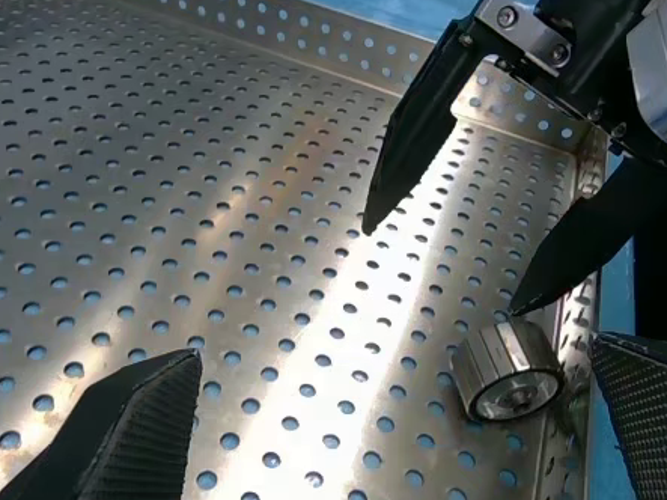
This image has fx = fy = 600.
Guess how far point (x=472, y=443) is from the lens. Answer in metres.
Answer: The depth is 0.233 metres.
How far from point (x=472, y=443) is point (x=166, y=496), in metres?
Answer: Approximately 0.174 metres.
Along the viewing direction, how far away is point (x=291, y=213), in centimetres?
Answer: Roughly 31.3 centimetres from the viewpoint.
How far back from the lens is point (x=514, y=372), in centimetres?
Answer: Point (x=514, y=372) sits about 21.8 centimetres away.
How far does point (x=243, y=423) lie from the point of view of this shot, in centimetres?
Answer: Around 22.3 centimetres.
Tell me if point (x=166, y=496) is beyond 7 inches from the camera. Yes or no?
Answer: no
